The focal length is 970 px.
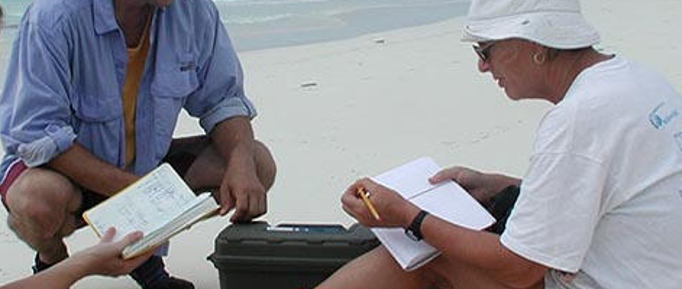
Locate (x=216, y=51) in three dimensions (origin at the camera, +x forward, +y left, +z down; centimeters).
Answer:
(367, 48, -36)

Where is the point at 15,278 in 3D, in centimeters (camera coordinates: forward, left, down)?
(368, 126, 52)

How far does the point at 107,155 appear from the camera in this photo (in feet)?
11.1

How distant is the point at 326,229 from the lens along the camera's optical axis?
310 centimetres

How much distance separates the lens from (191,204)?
2.71 meters

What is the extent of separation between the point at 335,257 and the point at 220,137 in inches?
33.5

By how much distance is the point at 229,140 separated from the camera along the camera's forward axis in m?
3.58

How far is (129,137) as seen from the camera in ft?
11.5

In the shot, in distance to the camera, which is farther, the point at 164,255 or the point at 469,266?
the point at 164,255

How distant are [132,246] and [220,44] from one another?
1388 mm

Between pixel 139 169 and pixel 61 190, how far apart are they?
0.40 m

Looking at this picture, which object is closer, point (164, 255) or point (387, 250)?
point (387, 250)

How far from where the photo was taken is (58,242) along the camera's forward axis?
3264mm

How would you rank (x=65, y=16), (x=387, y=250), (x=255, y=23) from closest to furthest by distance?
(x=387, y=250)
(x=65, y=16)
(x=255, y=23)

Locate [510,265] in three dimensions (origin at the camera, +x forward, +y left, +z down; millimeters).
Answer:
(2338, -398, 285)

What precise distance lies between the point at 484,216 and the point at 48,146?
141 centimetres

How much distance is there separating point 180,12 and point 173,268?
40.6 inches

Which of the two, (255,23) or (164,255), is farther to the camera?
(255,23)

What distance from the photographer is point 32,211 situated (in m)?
3.09

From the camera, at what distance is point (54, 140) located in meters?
3.09

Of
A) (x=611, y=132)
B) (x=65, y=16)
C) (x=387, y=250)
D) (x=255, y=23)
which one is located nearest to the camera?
(x=611, y=132)

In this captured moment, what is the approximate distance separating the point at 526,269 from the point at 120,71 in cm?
168

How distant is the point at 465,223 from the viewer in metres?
2.63
